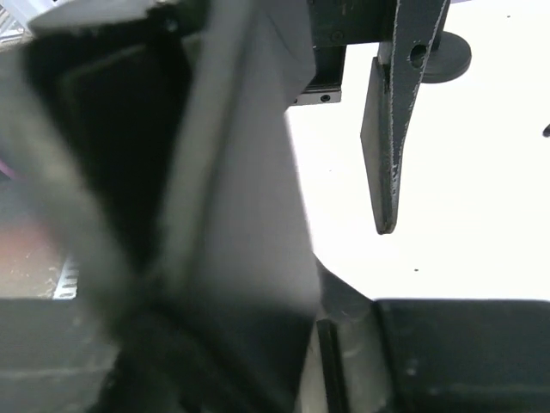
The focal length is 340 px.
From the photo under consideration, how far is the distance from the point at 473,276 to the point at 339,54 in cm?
25.9

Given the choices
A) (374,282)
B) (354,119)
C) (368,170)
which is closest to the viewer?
(368,170)

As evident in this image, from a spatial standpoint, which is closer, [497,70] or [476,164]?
[476,164]

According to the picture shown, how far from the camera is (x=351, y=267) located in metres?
0.347

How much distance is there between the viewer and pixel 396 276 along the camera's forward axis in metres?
0.334

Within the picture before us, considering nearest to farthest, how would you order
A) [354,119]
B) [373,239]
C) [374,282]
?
[374,282] → [373,239] → [354,119]

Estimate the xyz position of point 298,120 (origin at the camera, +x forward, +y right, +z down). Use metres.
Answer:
(0.474, 0.031, -0.120)

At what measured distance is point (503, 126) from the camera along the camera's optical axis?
16.19 inches

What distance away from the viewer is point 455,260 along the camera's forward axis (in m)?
0.333

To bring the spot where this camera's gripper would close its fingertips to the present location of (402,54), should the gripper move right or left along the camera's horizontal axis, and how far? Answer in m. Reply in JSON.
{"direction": "right", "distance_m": 0.055}

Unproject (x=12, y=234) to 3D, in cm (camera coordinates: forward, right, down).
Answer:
(44.6, -35.4, 3.8)

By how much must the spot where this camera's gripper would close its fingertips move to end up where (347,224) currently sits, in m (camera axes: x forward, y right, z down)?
(0.225, 0.082, 0.003)

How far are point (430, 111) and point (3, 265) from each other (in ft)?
1.920

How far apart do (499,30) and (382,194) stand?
20.72 inches

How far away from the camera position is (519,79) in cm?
44.9

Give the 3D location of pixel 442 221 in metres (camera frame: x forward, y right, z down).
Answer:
(0.357, 0.177, 0.016)

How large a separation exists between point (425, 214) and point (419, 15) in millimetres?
269

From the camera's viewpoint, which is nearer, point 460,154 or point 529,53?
point 460,154

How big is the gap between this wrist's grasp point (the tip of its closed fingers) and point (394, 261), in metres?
0.232

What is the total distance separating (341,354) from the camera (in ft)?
0.163

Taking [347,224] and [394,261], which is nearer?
[394,261]

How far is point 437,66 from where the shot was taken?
18.51 inches

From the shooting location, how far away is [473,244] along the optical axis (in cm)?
33.8

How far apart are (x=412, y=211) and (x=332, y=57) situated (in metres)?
0.240

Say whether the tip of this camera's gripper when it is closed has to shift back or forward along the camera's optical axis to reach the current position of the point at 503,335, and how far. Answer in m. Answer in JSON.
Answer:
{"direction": "back", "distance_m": 0.118}

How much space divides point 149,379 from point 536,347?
0.043 metres

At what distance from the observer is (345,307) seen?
75 millimetres
